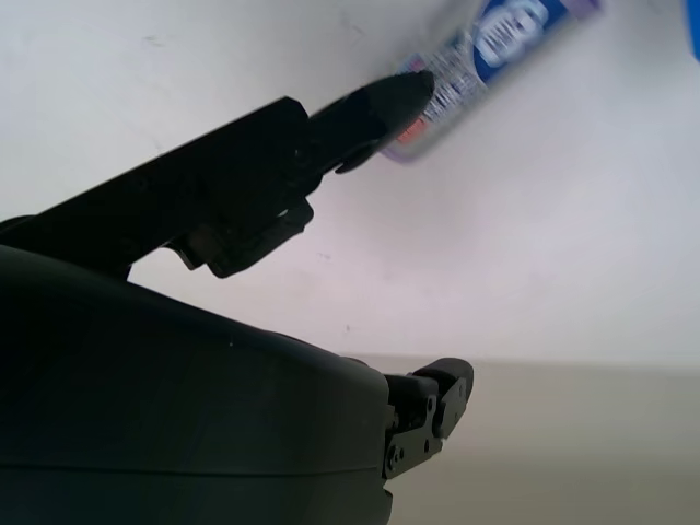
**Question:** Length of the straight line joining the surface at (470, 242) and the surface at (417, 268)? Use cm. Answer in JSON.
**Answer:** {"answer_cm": 5.2}

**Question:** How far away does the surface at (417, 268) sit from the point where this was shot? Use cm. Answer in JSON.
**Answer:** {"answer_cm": 37.1}

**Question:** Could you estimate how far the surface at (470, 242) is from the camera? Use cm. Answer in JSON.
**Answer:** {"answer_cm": 34.6}

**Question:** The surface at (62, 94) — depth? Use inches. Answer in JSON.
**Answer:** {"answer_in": 10.0}

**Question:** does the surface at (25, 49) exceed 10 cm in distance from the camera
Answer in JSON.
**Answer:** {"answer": true}

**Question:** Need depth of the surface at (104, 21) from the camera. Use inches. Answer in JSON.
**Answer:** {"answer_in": 8.8}

